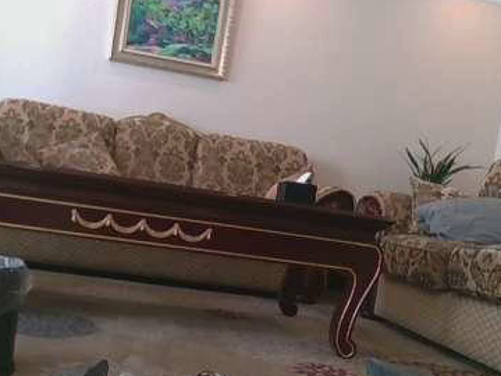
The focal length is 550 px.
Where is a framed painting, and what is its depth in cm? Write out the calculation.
Position in the image: (173, 17)
Edge pixels: (116, 11), (230, 31)
Apparent size = √((230 - 116)² + (31 - 11)²) = 116 px
Actual size ≈ 78.7 cm
Distance from the camera = focal length · actual size / apparent size = 550 · 78.7 / 116 = 373.1 cm
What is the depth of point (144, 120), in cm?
355.9
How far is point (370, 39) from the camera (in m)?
3.966
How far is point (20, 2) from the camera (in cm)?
359.6
